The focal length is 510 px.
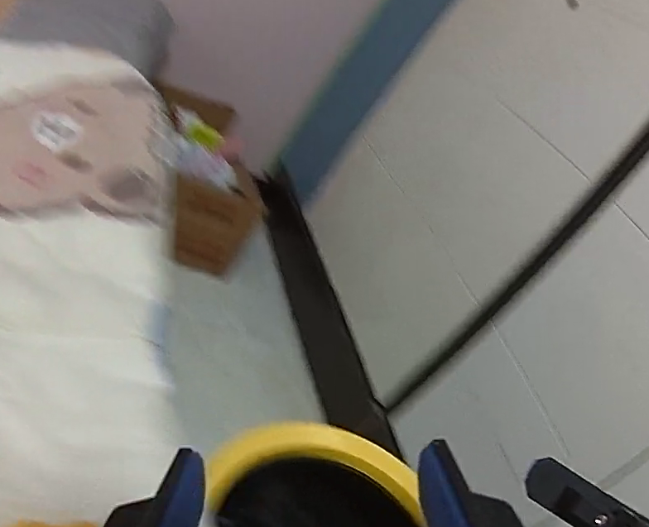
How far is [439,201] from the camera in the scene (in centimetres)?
110.4

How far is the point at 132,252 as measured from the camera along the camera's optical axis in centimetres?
33.4

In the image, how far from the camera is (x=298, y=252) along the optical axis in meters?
1.555

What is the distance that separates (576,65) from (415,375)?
719 mm

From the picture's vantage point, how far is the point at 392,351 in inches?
43.13

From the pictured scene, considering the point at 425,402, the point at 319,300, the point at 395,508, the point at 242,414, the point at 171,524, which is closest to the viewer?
the point at 171,524

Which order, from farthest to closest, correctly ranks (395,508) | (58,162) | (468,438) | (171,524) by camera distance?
(468,438)
(395,508)
(58,162)
(171,524)

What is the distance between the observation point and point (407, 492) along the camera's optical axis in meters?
0.410

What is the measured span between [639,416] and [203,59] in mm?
1569

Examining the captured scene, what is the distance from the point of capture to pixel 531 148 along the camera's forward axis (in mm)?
925

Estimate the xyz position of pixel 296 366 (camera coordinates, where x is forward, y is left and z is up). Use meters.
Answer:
(1.332, 0.074, -0.272)

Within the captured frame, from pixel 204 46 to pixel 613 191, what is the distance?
1.314 metres

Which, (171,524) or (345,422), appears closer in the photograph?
(171,524)

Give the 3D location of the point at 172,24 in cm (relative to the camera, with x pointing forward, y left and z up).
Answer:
(139.4, 45.3, 74.8)

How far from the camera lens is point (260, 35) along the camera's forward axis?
5.153 ft

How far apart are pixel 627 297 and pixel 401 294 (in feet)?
1.732

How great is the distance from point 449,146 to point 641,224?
51.2cm

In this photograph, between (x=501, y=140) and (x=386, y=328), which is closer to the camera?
(x=501, y=140)

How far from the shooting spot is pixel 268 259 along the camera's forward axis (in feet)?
5.426

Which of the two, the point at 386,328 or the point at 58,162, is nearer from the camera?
the point at 58,162

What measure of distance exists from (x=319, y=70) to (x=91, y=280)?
5.150ft

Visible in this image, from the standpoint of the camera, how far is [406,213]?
1188 mm

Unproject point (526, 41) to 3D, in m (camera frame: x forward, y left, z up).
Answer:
(0.991, -0.442, 0.503)
